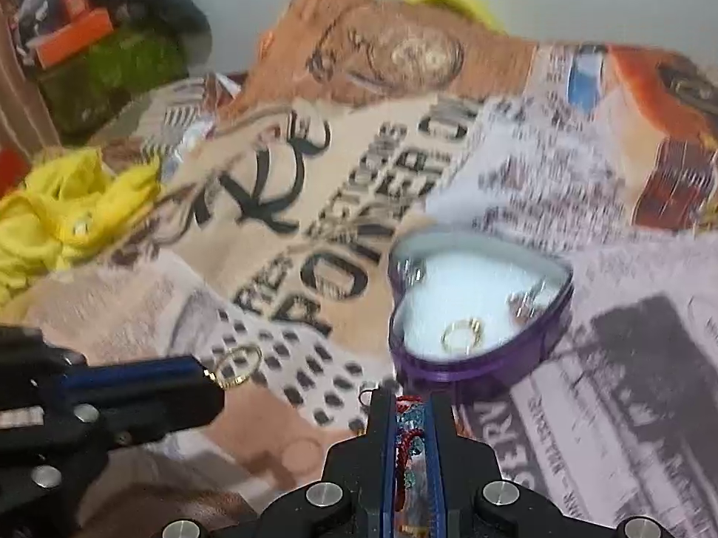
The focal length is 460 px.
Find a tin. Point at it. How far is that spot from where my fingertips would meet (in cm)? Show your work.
Where the fingertips would meet: at (404, 418), depth ≈ 12.9 cm
Tin: at (526, 354), depth ≈ 21.0 cm
Ahead = object depth - fingertip depth = 21.0 - 12.9 = 8.1 cm
Right of the fingertips ≈ 5.8 cm
Down from the fingertips ≈ -0.7 cm
Total distance = √(ahead² + right² + down²) = √(8.1² + 5.8² + (-0.7)²) = 10.0 cm
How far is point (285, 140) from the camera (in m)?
0.36
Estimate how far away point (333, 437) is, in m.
0.20
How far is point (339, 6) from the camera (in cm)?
58.8
